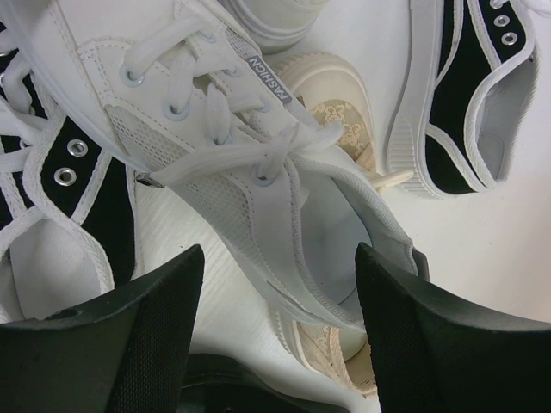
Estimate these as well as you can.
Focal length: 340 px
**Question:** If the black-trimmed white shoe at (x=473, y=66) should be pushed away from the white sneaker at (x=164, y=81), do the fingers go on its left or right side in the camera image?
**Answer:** left

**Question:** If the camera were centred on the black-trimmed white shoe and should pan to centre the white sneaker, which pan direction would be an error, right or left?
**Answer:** right

